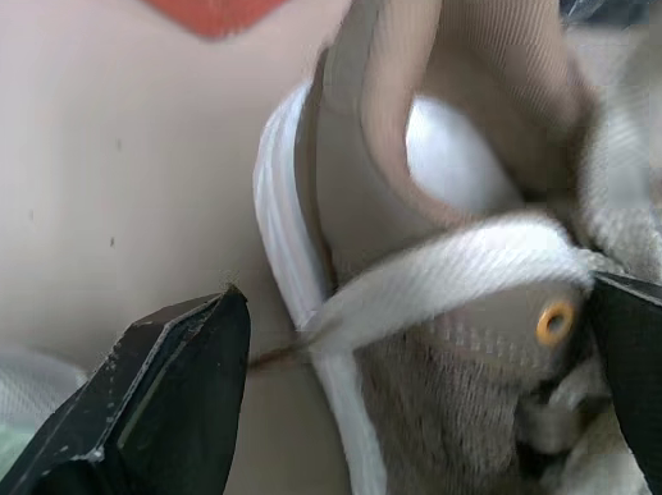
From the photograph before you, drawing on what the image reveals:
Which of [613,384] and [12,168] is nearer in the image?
[613,384]

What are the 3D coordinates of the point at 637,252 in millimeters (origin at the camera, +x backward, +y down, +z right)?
(-89, 1, 56)

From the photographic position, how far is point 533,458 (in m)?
0.084

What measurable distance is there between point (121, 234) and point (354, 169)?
91 millimetres

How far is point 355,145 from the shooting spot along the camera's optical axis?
8.6 cm

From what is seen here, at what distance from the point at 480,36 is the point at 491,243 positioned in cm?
4.6

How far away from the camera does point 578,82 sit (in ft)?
0.314

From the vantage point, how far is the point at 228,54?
198mm

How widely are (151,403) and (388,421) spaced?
0.047 meters

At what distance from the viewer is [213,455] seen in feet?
0.251

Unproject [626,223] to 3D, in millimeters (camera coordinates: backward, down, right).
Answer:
(-88, -4, 54)

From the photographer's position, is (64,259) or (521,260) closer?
(521,260)

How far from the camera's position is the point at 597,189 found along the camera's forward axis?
0.288 ft

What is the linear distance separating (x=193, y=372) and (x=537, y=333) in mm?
56

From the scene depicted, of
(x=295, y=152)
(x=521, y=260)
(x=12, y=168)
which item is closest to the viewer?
(x=521, y=260)

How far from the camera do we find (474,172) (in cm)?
11.4

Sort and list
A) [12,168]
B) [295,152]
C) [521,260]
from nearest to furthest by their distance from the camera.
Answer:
1. [521,260]
2. [295,152]
3. [12,168]

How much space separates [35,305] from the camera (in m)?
0.135

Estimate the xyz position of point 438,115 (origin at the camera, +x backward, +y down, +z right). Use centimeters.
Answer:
(-11.4, -3.0, 2.4)

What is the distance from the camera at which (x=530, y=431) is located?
85 millimetres

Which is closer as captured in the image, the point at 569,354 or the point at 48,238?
the point at 569,354

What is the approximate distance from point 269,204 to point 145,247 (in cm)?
4.9
